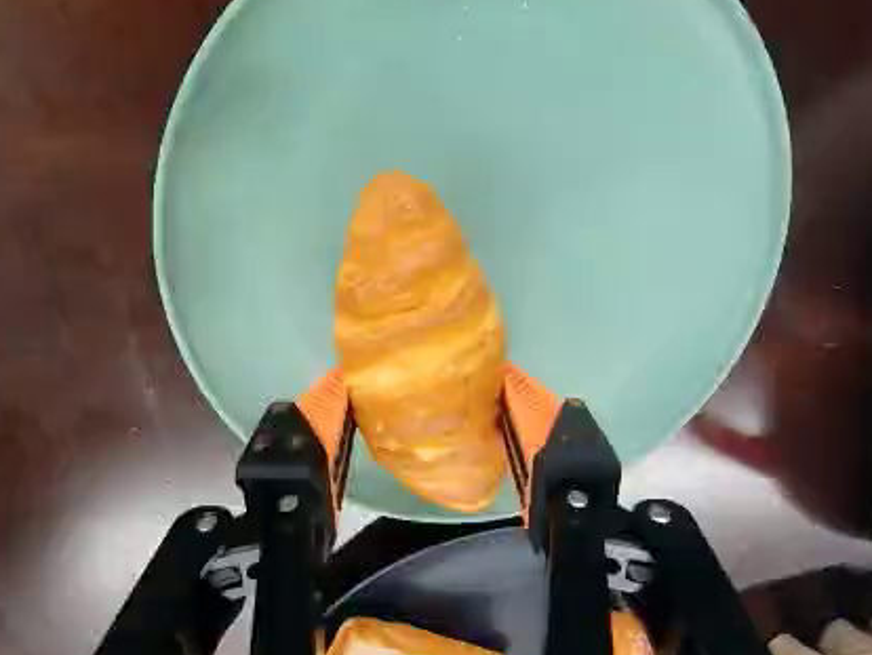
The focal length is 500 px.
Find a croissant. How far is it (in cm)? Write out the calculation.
Location: (407, 304)
Edges: (335, 342), (504, 342)
Span in pixels = 504 − 335 = 169 px
Real span ≈ 5.8 cm
Distance from the camera = focal length × real span ÷ span in pixels = 500 × 5.8 ÷ 169 = 17.2 cm
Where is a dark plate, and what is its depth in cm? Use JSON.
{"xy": [464, 588], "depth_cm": 28.3}
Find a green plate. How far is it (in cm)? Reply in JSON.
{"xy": [622, 104], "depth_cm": 19.7}
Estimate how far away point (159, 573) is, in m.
0.110
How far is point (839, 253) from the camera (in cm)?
24.4
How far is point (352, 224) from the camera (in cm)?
17.3
